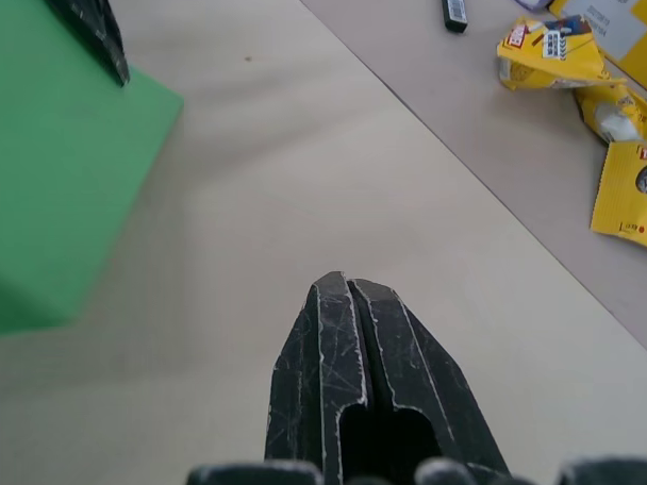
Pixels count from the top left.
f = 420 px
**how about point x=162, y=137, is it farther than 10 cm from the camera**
yes

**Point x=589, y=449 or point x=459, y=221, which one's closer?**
point x=589, y=449

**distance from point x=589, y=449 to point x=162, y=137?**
22.1 cm

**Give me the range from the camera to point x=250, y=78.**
22.3 cm

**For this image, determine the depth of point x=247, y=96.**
21.6 cm

